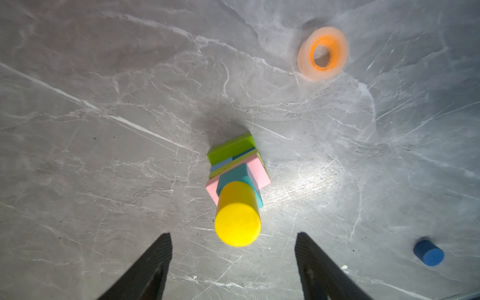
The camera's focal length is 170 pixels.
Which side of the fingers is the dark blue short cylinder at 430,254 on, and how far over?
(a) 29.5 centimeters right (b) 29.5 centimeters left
a
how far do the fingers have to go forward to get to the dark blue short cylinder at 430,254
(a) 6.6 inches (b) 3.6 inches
b
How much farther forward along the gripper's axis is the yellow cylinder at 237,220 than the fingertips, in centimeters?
1.3 centimeters.
